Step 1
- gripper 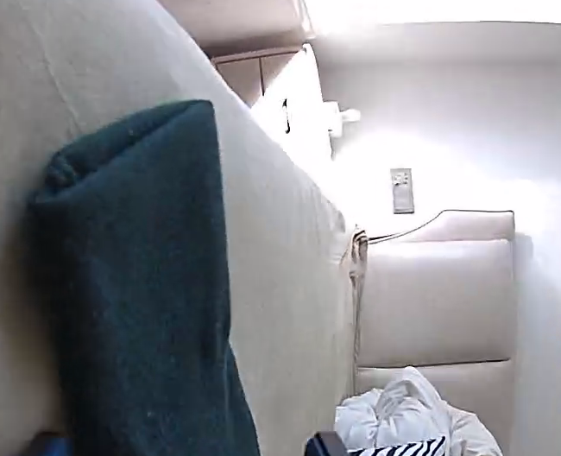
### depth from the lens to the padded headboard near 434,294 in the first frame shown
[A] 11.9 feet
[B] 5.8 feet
B

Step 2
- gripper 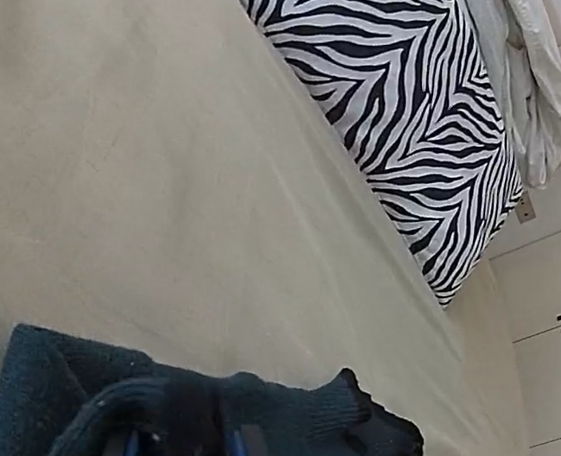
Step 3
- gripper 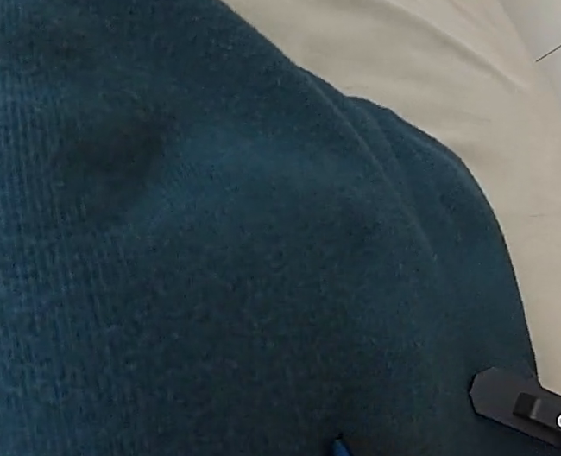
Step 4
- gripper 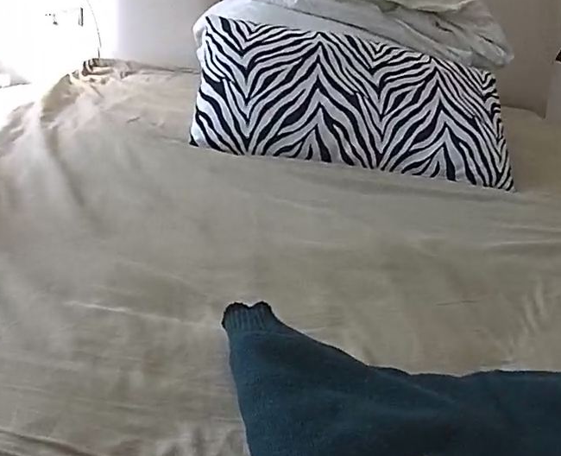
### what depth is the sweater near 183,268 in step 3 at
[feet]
0.3 feet

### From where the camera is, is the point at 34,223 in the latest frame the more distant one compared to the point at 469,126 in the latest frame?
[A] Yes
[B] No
B

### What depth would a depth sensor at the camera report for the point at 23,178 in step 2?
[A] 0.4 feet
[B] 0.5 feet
B

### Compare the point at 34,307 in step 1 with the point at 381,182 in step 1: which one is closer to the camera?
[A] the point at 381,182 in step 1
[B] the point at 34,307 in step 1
B

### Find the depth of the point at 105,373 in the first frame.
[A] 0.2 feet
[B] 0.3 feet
B

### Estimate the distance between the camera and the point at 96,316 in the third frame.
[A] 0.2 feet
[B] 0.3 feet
B

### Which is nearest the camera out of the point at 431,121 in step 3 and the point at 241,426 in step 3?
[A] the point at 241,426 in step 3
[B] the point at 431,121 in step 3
A

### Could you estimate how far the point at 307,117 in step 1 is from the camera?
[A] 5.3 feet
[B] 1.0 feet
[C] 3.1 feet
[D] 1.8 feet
A

